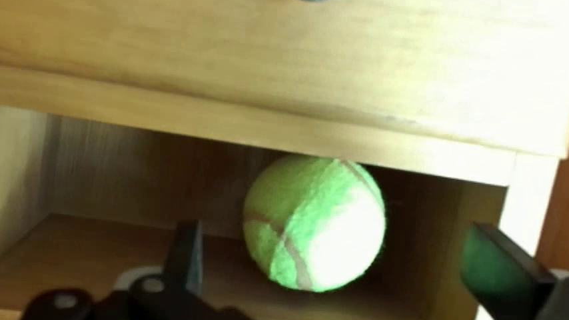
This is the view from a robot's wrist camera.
straight-line distance the spot at (372, 54) to the green ball at (314, 225): 3 inches.
lens-to-spot at (521, 243) distance: 8 inches.
the green ball at (314, 225) camera depth: 8 inches.
the spot at (24, 69) depth from viewpoint: 6 inches.
the spot at (156, 53) depth (from camera): 5 inches.
viewer distance to the spot at (436, 219): 9 inches.
